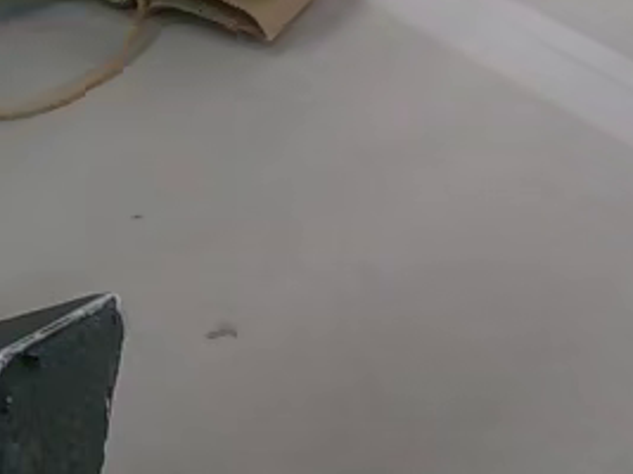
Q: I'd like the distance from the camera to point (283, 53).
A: 34.7 cm
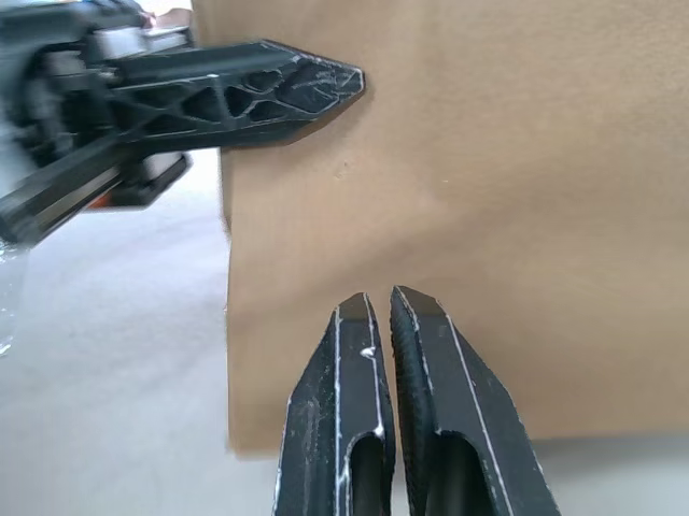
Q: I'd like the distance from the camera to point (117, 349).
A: 22.4 cm
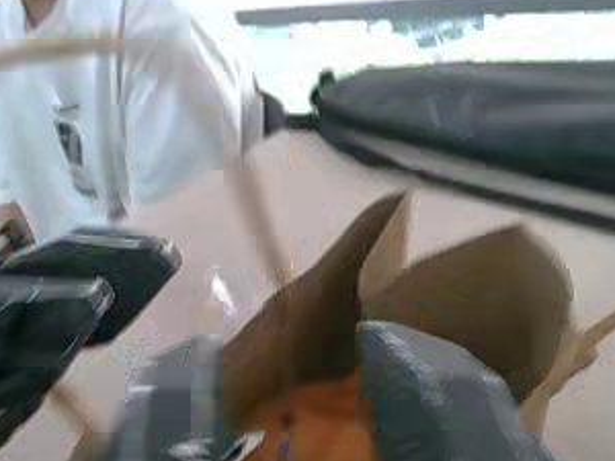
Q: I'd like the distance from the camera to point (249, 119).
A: 88.9 cm
